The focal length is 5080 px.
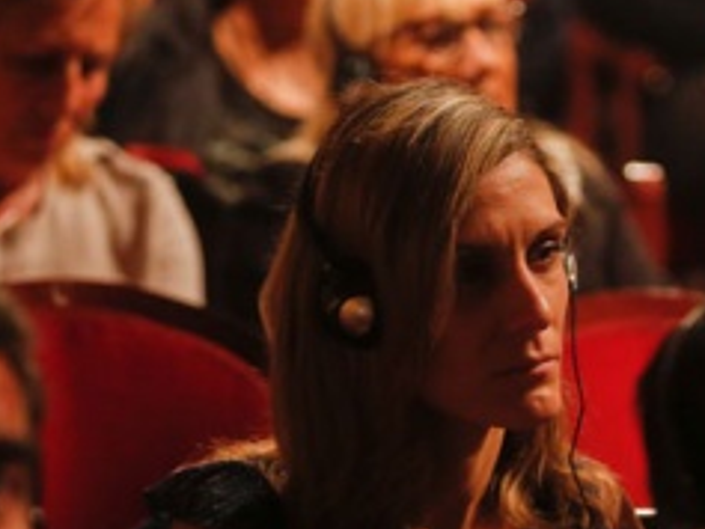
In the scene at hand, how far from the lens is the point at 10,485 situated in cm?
278

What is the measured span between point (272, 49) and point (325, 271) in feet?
10.9

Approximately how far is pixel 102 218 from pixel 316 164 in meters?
1.91

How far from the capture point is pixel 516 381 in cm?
405

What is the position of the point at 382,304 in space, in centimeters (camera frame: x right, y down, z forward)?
(2, 3, 405)

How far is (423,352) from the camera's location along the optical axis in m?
4.06

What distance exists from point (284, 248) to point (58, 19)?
5.43ft

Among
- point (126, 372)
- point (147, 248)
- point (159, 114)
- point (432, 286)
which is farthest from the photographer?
point (159, 114)

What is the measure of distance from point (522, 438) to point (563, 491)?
6 centimetres

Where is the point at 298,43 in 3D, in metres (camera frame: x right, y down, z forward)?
(-0.08, -0.32, 7.44)

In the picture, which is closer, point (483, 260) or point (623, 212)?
point (483, 260)

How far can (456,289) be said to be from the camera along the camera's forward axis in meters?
4.08

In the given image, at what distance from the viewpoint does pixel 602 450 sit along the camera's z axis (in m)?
5.07

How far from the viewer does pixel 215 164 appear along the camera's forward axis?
21.2ft

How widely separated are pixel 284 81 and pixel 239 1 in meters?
0.26

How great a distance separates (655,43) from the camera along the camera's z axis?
28.7 feet

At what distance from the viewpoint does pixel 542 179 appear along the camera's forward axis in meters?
4.15

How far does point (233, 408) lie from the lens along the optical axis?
4.81 m

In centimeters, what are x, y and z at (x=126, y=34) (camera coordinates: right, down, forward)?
(-33, -34, 746)

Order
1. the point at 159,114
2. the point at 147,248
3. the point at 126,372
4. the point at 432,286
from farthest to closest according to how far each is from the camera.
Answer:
1. the point at 159,114
2. the point at 147,248
3. the point at 126,372
4. the point at 432,286

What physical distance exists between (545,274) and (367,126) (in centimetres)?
19

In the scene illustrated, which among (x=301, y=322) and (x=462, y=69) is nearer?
(x=301, y=322)

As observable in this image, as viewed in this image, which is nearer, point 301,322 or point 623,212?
point 301,322
